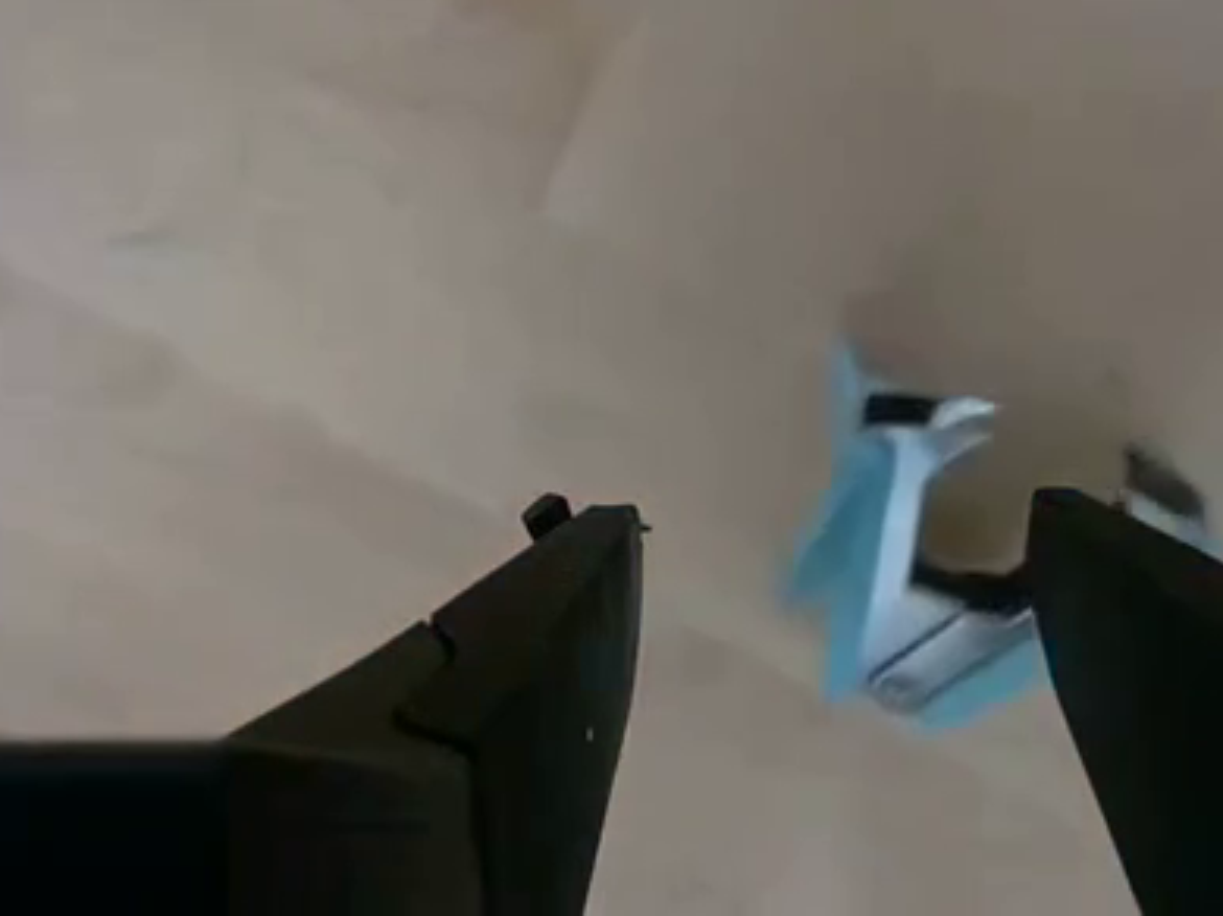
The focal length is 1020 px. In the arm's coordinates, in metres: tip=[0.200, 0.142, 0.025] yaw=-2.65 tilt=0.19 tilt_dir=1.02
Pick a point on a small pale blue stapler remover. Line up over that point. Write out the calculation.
Small pale blue stapler remover: pixel (904, 569)
Where the gripper would land: (849, 408)
Offset right in the image ≈ 0.009 m
Offset up in the image ≈ -0.019 m
Image right, in the arm's axes = (cos(yaw), sin(yaw)) = (cos(-2.65), sin(-2.65)) = (-0.882, -0.472)
Image up, in the arm's axes = (-sin(yaw), cos(yaw)) = (0.472, -0.882)
Move = offset right * image right + offset up * image up = 0.009 * (-0.882, -0.472) + (-0.019) * (0.472, -0.882) = (-0.017, 0.013) m
New position = tip + move = (0.200, 0.142) + (-0.017, 0.013) = (0.183, 0.155) m
Length of the move = sqrt((-0.017)^2 + 0.013^2) = 0.021 m
Lined up already (within 0.02 m)? 0.021 >= 0.02, so no
